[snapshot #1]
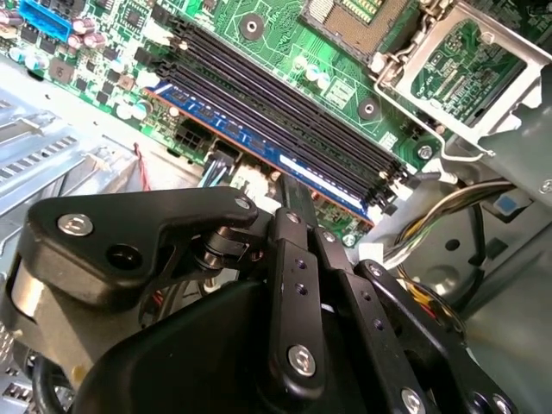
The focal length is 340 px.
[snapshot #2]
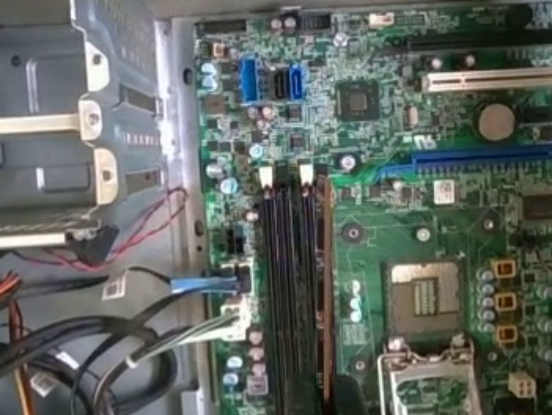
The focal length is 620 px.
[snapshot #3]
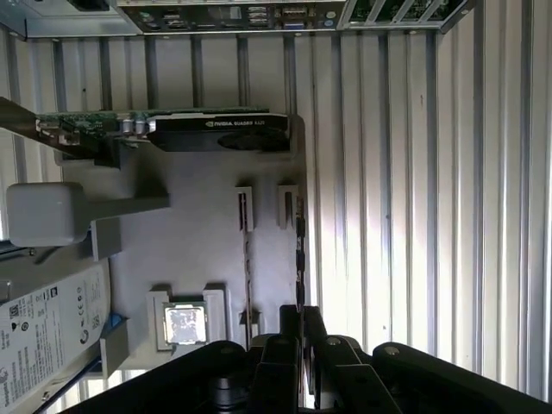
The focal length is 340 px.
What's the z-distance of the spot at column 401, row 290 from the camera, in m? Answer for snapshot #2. ~0.341 metres
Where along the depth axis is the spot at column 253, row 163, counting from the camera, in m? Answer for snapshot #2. ~0.335 metres
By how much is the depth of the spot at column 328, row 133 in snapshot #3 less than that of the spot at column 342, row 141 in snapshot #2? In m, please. 0.050 metres
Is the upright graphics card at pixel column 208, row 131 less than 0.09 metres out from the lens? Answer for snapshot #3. no
